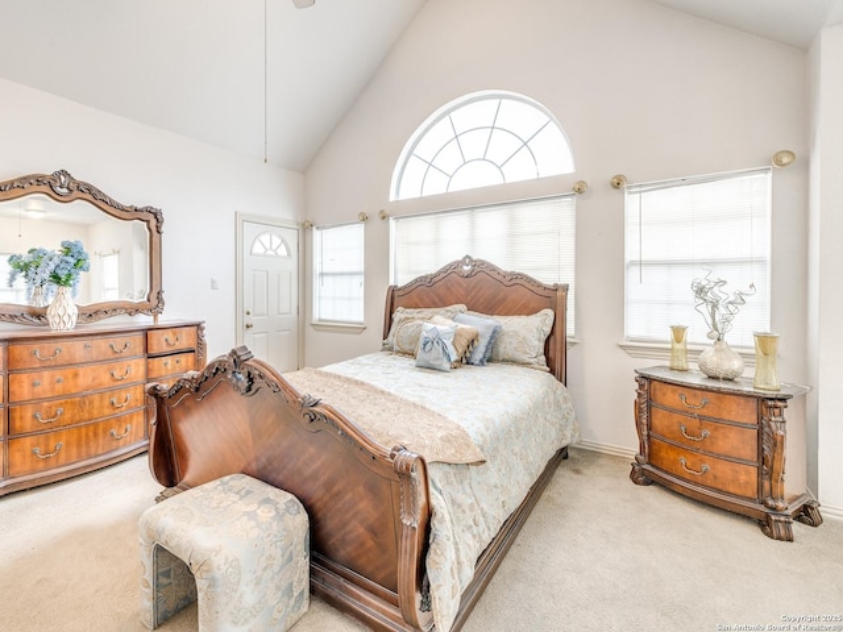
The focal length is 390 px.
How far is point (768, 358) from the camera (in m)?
2.160
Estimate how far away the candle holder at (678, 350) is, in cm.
258.6
